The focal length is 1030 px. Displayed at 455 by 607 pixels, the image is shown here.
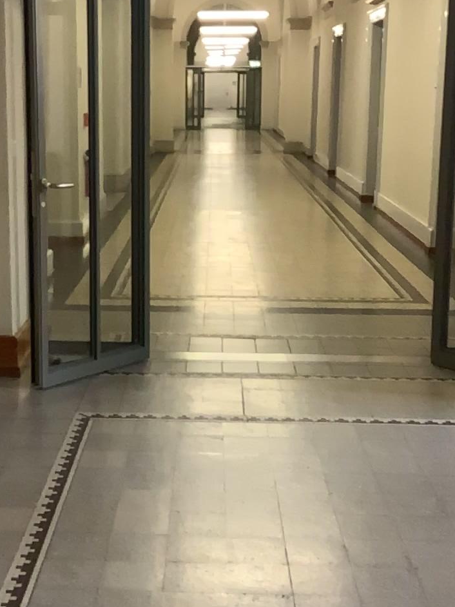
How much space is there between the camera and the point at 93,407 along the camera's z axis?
4.84 metres

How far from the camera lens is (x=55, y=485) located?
395cm

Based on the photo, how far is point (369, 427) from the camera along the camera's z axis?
4681mm

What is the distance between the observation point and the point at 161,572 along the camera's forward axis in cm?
331

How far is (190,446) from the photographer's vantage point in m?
4.40

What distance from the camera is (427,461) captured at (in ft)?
14.1

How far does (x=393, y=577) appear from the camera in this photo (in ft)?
10.9
